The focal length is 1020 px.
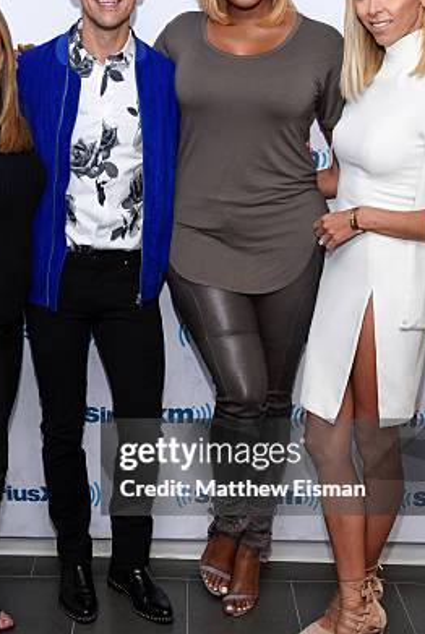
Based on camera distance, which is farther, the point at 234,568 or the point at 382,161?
the point at 234,568

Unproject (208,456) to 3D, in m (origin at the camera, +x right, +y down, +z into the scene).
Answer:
(-0.01, 0.42, 3.11)

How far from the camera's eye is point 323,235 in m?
2.52

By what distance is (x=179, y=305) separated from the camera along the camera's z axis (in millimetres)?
2793

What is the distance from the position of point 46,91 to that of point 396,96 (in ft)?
2.84

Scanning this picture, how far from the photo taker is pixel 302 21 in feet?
8.77

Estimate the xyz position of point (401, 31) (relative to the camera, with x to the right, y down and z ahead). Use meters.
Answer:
(0.44, -0.66, 2.37)

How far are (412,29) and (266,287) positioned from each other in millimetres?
751

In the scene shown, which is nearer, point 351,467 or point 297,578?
point 351,467

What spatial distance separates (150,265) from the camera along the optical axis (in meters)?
2.67

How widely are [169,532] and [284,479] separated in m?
0.47

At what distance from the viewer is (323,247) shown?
8.95ft

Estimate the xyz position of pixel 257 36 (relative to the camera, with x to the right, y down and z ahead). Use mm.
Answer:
(116, -729, 2634)

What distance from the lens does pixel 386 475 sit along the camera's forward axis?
266 cm

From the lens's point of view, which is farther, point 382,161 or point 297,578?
point 297,578

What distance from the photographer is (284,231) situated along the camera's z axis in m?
2.69

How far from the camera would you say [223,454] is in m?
2.88

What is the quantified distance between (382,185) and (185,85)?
1.93 feet

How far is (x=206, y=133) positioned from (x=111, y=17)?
0.39 metres

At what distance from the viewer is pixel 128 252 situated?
8.67 ft

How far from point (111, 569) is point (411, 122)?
5.24 feet
